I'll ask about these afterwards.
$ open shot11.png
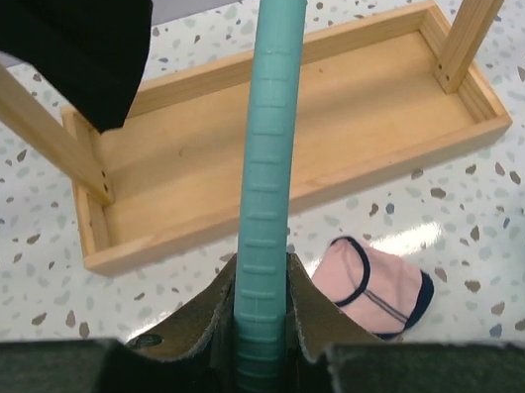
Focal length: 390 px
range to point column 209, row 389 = 0.06 m
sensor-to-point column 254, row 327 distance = 0.09 m
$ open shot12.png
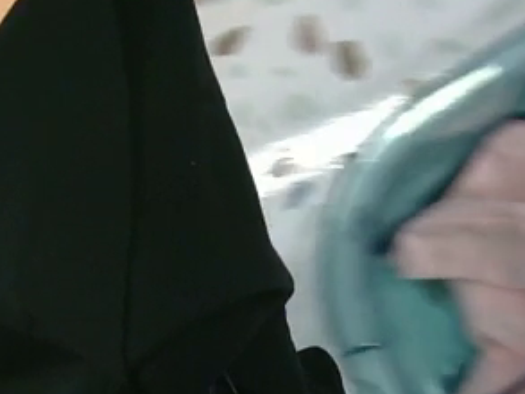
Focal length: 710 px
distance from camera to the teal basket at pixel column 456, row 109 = 0.28 m
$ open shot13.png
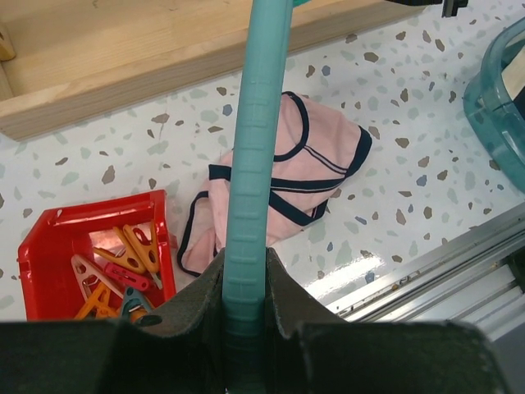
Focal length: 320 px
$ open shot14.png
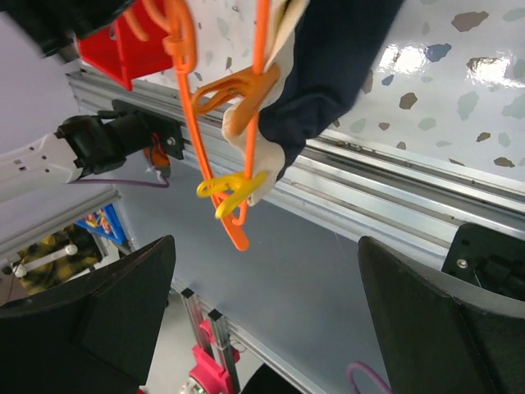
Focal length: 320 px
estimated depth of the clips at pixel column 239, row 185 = 0.25 m
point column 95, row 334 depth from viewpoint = 0.08 m
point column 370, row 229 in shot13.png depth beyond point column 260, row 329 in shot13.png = 0.30 m
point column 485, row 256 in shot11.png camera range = 0.47 m
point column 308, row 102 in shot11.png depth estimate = 0.57 m
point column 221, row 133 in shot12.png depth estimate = 0.12 m
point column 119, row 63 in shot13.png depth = 0.38 m
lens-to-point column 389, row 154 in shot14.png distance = 0.30 m
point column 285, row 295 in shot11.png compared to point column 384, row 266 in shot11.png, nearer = point column 285, row 295 in shot11.png
